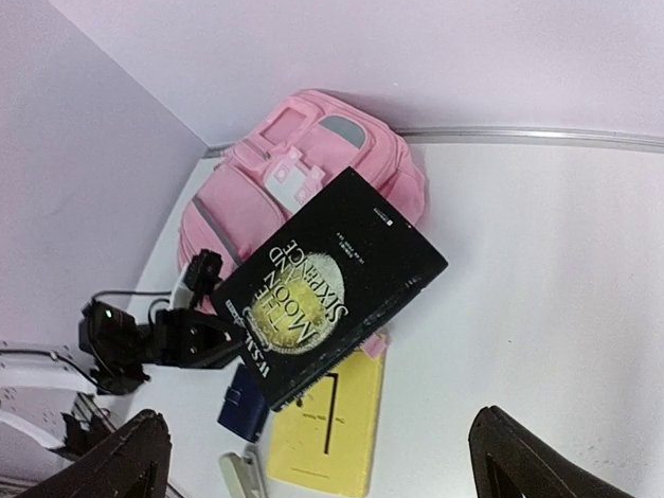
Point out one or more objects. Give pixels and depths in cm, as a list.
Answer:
- bag [272,179]: 53.4 cm
- book [330,280]: 34.6 cm

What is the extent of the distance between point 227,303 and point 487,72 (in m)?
0.468

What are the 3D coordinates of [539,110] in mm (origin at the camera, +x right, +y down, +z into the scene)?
(320, -212, 473)

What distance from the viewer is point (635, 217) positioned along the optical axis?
1.182ft

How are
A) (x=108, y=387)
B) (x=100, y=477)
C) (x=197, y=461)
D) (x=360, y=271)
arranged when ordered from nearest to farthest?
(x=100, y=477), (x=360, y=271), (x=108, y=387), (x=197, y=461)

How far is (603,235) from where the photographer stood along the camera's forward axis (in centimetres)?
37.7

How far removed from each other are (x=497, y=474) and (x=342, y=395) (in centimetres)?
39.3

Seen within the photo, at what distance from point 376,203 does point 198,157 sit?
2.548 ft

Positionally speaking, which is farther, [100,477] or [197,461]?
[197,461]

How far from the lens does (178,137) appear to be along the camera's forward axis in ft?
2.977

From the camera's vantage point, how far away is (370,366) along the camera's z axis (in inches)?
17.56

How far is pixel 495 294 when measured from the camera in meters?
0.422

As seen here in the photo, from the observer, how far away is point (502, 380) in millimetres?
371

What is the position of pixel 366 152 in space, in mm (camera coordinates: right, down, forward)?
(49, -134, 494)

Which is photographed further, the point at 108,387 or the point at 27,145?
the point at 27,145

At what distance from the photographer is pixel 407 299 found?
31.6cm

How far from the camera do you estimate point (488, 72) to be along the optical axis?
0.453 metres

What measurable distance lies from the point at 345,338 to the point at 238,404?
0.918ft
